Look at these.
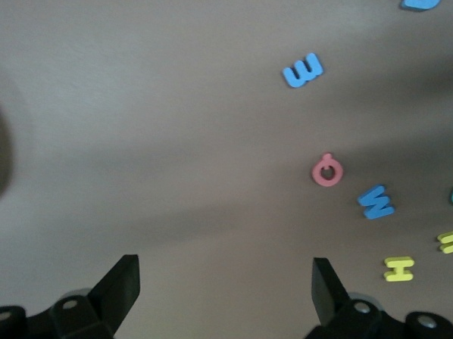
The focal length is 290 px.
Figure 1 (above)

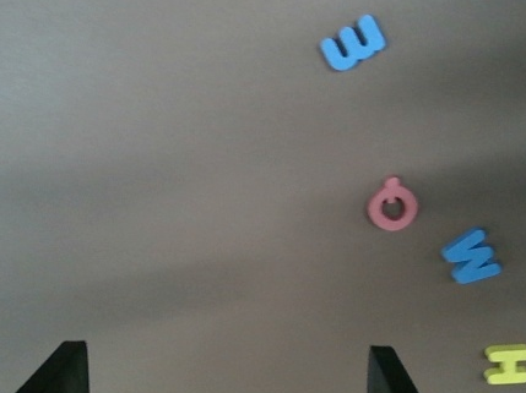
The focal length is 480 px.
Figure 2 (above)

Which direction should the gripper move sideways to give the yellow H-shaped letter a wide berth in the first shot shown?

left

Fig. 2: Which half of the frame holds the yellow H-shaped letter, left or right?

right

